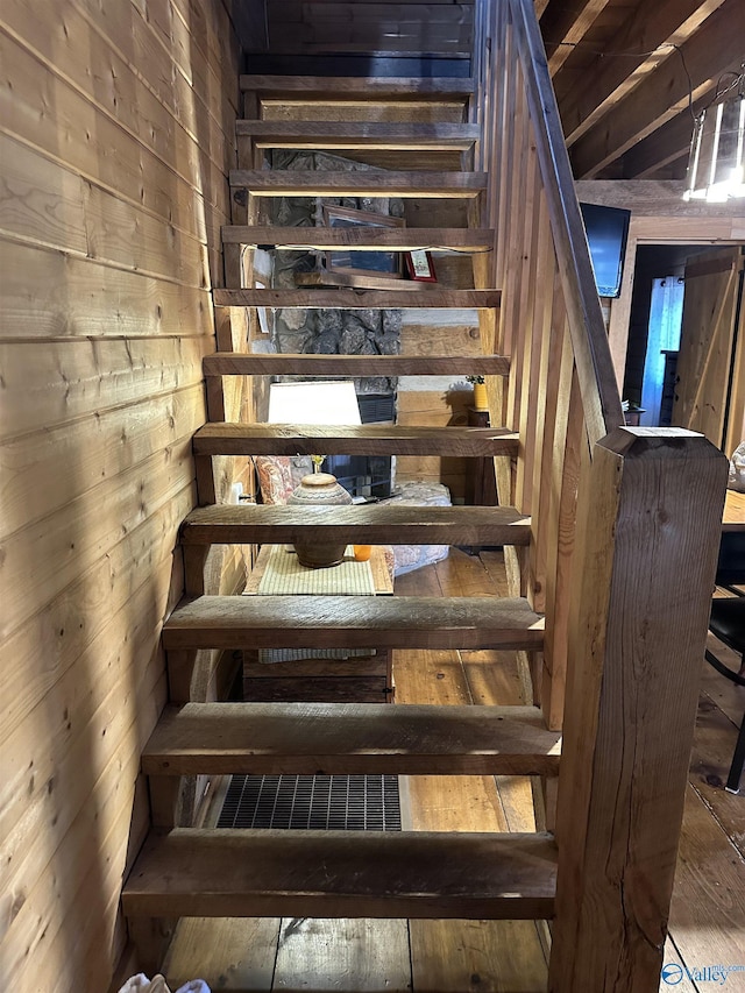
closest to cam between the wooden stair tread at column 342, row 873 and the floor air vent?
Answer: The wooden stair tread
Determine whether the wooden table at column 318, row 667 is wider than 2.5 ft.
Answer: Nope
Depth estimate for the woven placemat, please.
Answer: Approximately 9 ft
